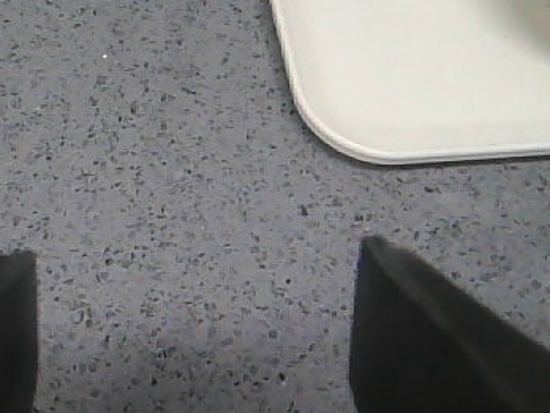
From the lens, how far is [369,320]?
0.118m

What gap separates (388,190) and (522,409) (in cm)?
22.0

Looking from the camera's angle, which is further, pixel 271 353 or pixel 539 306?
pixel 539 306

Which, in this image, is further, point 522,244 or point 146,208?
point 522,244

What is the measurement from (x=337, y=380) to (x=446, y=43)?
0.154 meters

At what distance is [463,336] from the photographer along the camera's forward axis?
9.2 centimetres

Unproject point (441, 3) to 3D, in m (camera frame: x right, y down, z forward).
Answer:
(0.074, -0.089, 0.345)

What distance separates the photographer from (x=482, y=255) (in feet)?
0.958

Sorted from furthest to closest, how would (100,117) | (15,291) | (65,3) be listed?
(65,3), (100,117), (15,291)

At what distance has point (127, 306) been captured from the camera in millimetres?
257

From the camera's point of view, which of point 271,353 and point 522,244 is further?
point 522,244

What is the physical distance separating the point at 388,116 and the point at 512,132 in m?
0.050

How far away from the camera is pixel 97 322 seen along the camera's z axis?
253 millimetres

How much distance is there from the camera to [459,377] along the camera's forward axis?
9.1 centimetres

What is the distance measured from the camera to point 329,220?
0.286 metres

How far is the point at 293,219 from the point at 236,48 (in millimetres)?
79

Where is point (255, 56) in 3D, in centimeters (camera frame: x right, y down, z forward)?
(-0.8, -6.1, 31.4)

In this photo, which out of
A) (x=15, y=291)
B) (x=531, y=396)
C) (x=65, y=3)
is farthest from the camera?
(x=65, y=3)

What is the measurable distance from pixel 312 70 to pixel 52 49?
0.105m

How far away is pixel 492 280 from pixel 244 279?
0.290 ft

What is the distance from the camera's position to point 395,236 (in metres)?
0.288

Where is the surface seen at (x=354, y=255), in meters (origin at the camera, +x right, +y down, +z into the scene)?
(0.028, 0.017, 0.281)

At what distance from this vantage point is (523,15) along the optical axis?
13.80 inches
